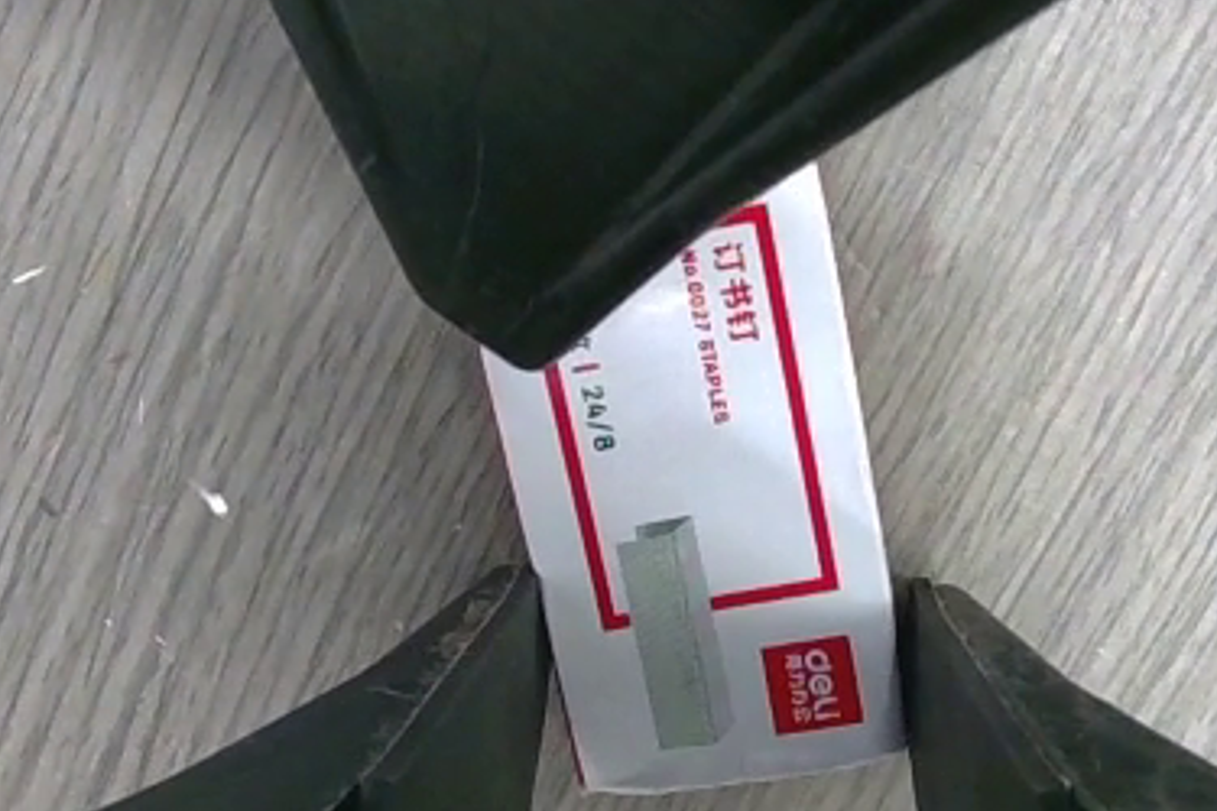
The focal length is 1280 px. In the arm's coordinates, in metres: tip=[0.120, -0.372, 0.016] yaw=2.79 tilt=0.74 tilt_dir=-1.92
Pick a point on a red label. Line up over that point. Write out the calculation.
Red label: pixel (816, 692)
Spot straight below the gripper: (722, 596)
Error right in the image: about 0.011 m
Error up in the image: about -0.009 m
Image right, in the arm's axes = (cos(yaw), sin(yaw)) = (cos(2.79), sin(2.79)) = (-0.939, 0.344)
Image up, in the arm's axes = (-sin(yaw), cos(yaw)) = (-0.344, -0.939)
Move = error right * image right + error up * image up = 0.011 * (-0.939, 0.344) + (-0.009) * (-0.344, -0.939) = (-0.007, 0.012) m
Target = tip + move = (0.120, -0.372) + (-0.007, 0.012) = (0.113, -0.360) m
Length of the move = sqrt((-0.007)^2 + 0.012^2) = 0.014 m
Lined up before the move (within 0.02 m)? 0.014 < 0.02, so yes
